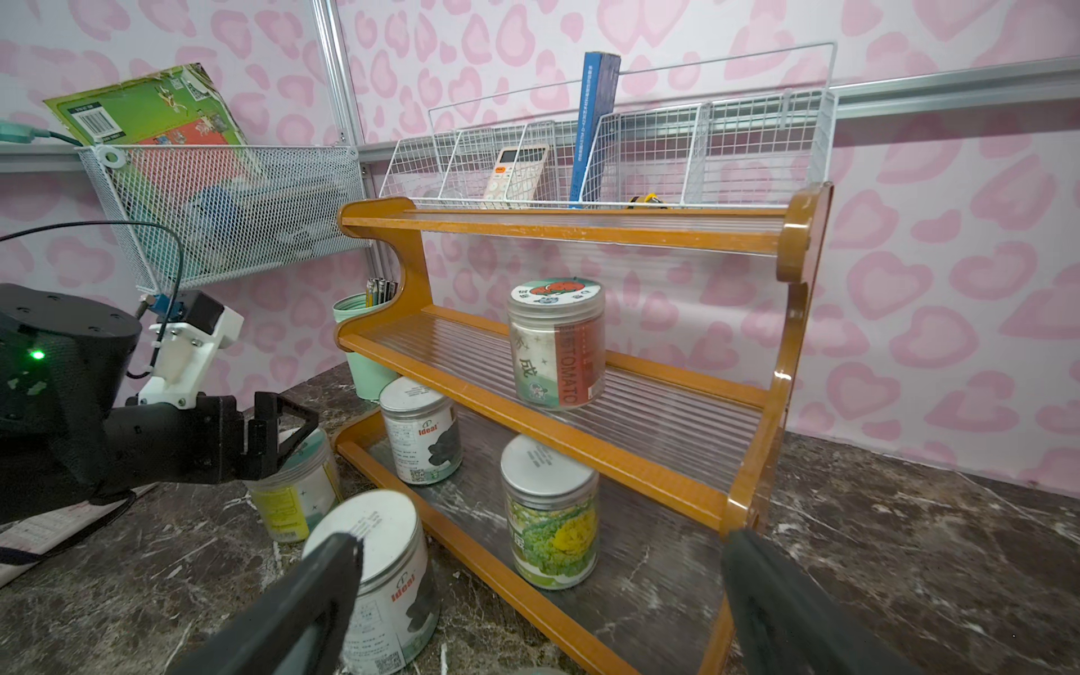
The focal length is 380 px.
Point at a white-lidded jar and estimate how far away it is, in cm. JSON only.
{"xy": [549, 484], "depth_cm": 29.9}
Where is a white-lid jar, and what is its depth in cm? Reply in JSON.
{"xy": [553, 307], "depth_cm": 28.5}
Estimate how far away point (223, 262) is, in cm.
58.2
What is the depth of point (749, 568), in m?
0.082
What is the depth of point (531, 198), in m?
0.520
